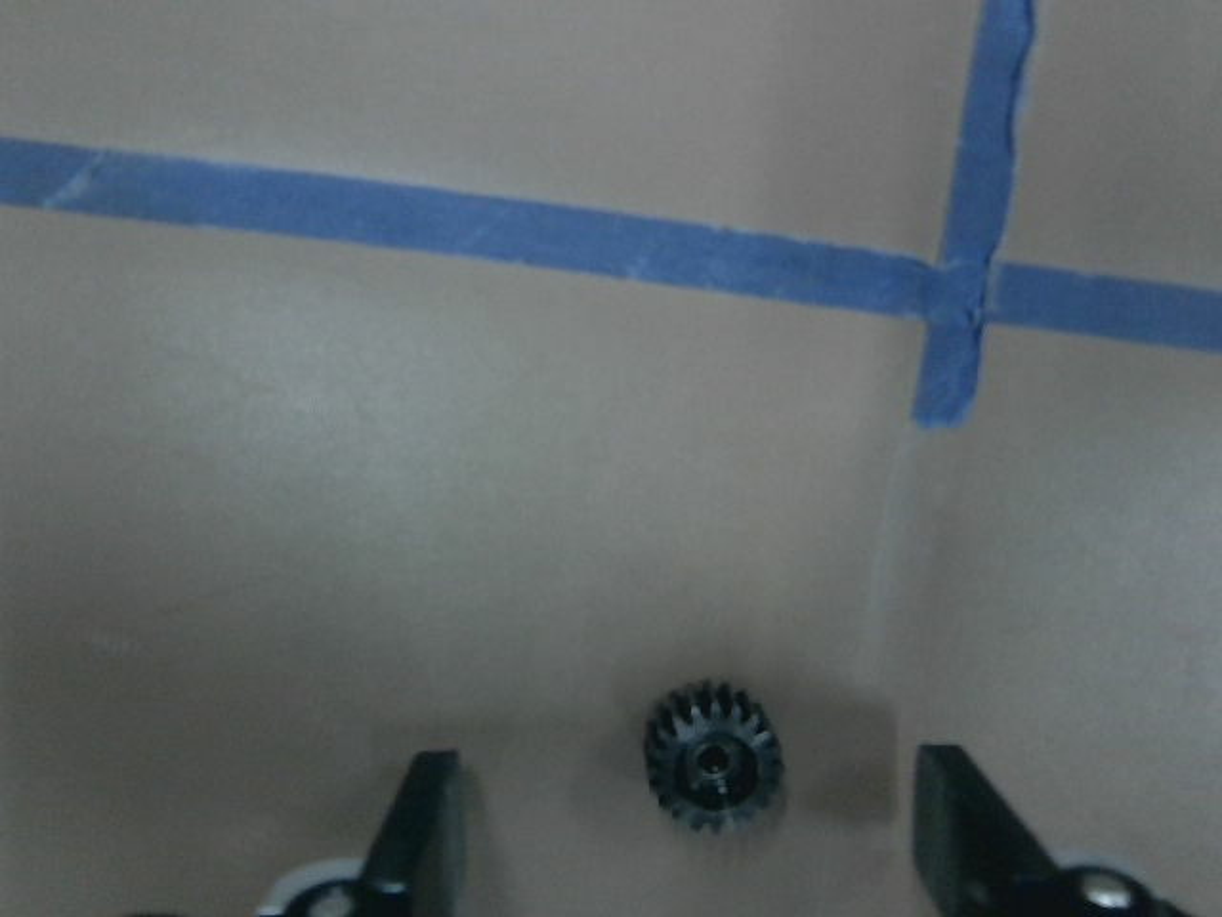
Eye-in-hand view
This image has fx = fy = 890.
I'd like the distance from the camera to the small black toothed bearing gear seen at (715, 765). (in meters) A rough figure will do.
Around 0.14 m.
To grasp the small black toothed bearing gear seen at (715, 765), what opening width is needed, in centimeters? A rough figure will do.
Roughly 2 cm.
